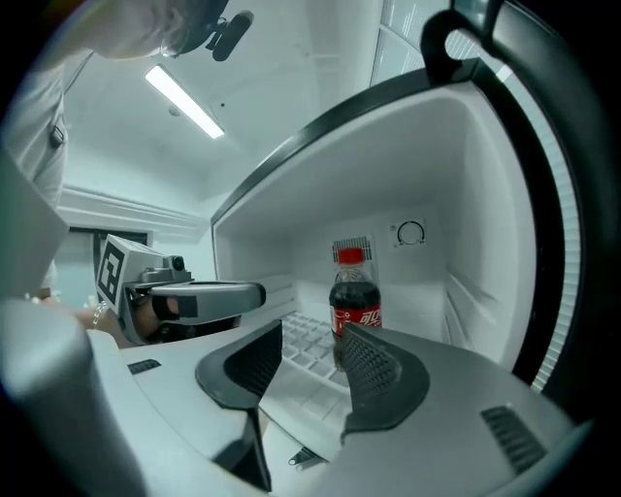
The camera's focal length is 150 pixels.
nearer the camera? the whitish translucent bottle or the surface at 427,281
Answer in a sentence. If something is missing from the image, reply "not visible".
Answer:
not visible
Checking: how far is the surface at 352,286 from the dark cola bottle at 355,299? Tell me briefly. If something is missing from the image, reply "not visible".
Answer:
Roughly 14 mm in a straight line.
